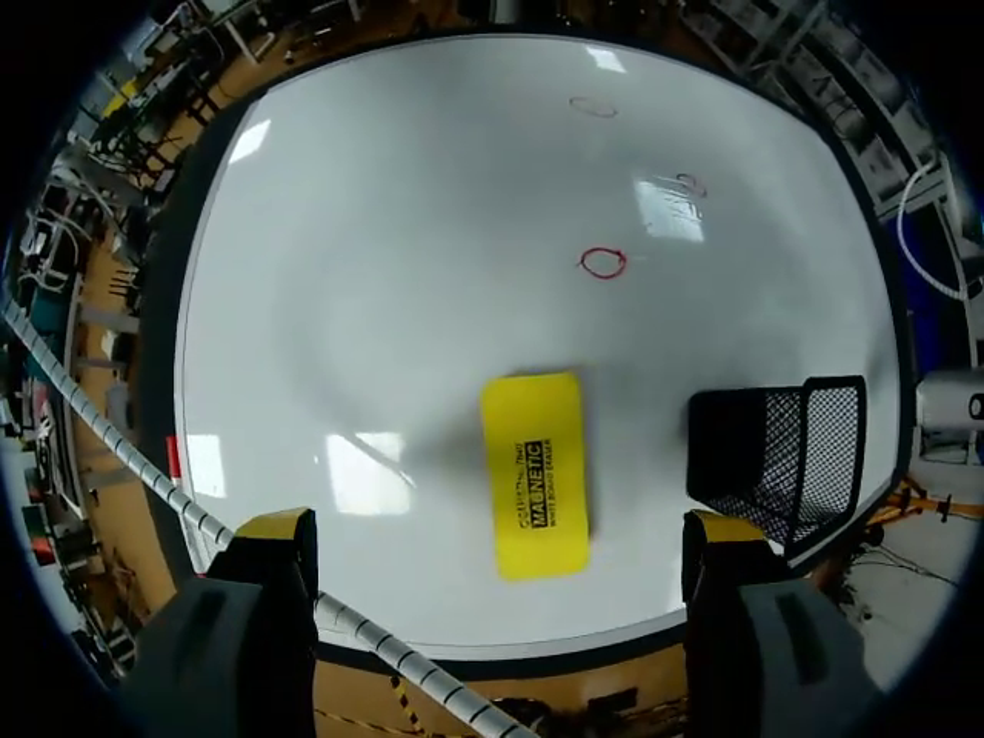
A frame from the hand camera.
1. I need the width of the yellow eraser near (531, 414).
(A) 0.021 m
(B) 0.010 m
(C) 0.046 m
C
